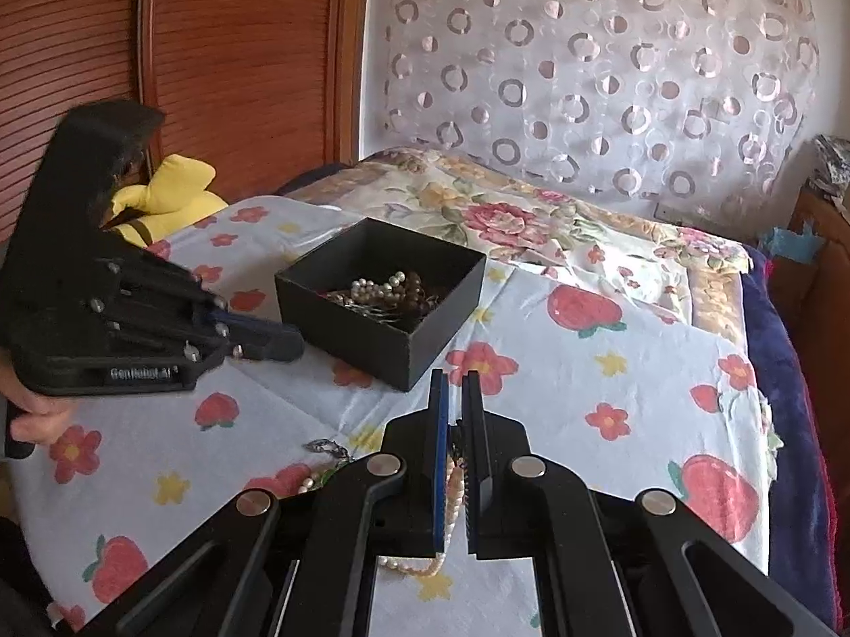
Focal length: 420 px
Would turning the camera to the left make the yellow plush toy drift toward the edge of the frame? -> no
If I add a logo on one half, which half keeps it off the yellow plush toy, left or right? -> right
